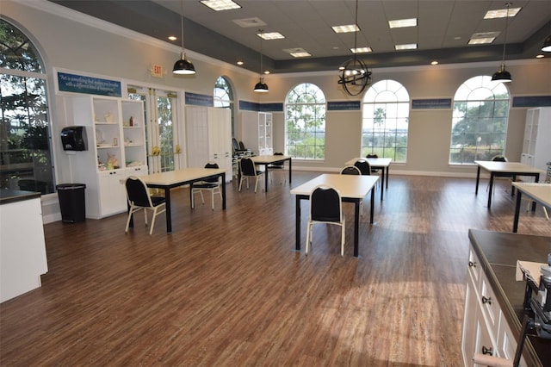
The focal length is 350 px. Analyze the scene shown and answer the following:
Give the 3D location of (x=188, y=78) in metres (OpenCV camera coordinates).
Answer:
(-2.25, -2.70, 8.99)

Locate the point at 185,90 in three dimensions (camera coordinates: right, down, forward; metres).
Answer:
(-2.30, -2.37, 8.91)

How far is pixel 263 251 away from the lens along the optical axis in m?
4.53

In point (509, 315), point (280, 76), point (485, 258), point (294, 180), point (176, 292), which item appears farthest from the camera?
point (280, 76)

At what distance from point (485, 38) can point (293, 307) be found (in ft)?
30.6

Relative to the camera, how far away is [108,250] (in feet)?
15.0

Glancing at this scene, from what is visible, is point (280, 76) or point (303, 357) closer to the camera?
point (303, 357)

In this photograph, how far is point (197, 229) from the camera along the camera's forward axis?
548cm

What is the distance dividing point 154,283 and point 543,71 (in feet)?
40.0

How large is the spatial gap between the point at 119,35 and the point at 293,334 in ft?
22.0

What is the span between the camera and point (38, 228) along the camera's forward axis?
11.5 feet

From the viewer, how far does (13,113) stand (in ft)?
17.5

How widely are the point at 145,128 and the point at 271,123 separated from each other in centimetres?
601

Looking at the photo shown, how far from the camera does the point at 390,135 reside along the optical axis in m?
12.1

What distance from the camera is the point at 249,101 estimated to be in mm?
12430

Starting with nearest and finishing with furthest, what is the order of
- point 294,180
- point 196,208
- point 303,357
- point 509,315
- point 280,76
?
1. point 509,315
2. point 303,357
3. point 196,208
4. point 294,180
5. point 280,76

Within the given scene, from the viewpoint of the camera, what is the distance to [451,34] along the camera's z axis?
8.65 meters

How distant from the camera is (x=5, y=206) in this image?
320cm

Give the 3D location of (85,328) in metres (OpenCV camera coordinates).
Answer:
(-1.51, 1.15, 2.78)

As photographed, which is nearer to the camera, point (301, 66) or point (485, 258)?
point (485, 258)

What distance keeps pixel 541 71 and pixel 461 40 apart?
3.17 m

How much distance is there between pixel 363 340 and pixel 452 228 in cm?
362

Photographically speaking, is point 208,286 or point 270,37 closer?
point 208,286
